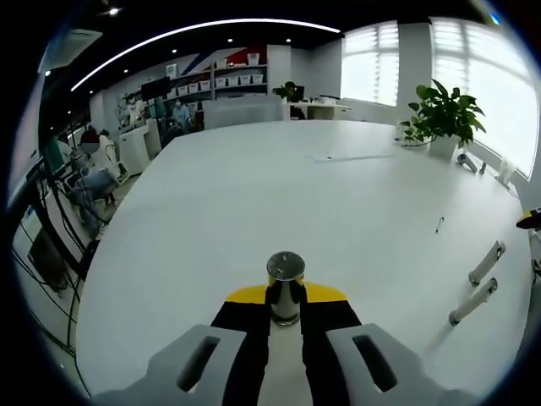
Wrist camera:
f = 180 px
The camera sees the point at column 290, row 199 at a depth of 0.264 m.
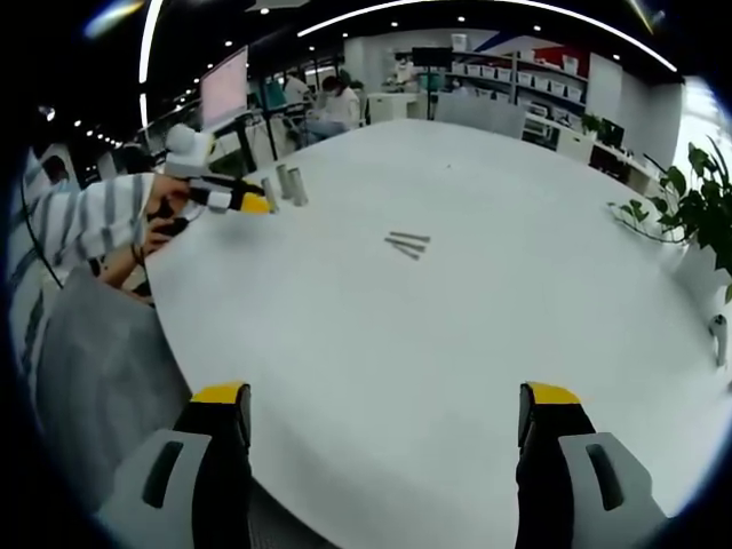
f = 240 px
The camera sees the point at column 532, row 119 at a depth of 2.455 m.
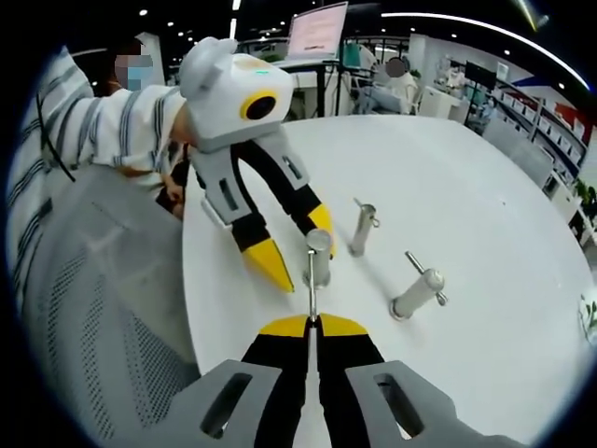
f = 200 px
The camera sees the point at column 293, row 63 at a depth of 0.416 m.
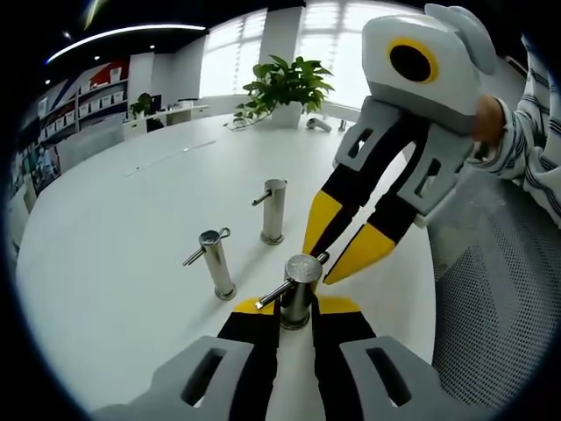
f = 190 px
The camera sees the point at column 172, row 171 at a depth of 0.314 m.
